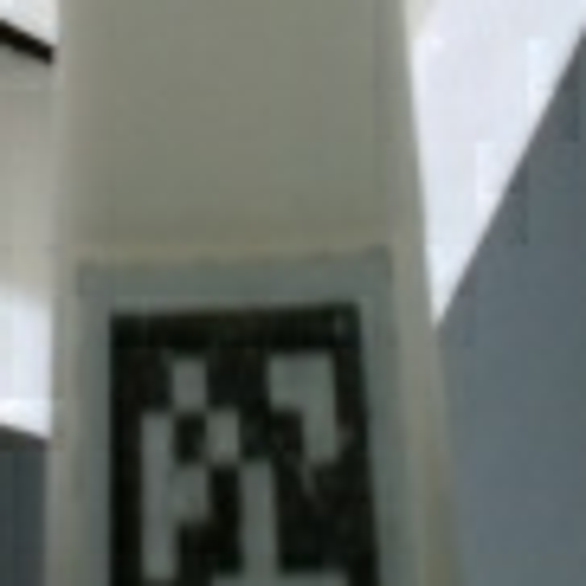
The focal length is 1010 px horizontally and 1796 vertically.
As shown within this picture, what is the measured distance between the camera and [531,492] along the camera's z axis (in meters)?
0.241

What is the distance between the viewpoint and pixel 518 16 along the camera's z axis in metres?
0.135

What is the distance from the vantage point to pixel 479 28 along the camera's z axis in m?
0.135

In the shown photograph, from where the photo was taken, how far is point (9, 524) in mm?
230

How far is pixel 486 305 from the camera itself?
209 millimetres

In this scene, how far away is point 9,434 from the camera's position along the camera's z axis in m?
0.215

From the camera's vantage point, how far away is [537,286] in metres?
0.208

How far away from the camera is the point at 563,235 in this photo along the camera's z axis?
7.94 inches
